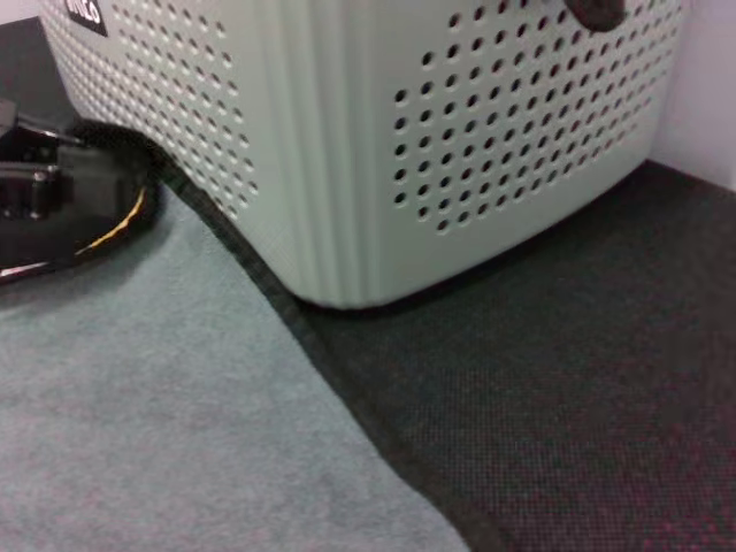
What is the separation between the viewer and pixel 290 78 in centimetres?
22.6

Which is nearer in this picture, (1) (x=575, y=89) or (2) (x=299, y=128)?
(2) (x=299, y=128)

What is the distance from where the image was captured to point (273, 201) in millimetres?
272

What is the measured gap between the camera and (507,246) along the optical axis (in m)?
0.322

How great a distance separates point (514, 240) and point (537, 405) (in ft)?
0.292

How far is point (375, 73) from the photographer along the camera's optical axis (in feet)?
0.727

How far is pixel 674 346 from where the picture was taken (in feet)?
0.934

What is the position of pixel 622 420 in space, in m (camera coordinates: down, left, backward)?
(0.052, -0.090, -0.256)

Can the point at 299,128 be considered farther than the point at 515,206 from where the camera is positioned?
No

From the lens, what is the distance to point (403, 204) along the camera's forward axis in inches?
10.34

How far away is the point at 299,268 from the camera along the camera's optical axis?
28.9 centimetres

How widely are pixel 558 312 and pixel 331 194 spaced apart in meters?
0.116

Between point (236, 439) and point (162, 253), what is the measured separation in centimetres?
12.3

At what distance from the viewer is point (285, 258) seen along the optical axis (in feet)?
0.954

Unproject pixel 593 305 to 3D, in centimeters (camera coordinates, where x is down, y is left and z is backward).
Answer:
(1.2, -9.5, -30.6)

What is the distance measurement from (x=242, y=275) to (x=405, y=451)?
0.125 metres

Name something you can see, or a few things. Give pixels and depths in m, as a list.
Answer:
- towel (138,381): 0.276 m
- storage box (401,139): 0.243 m
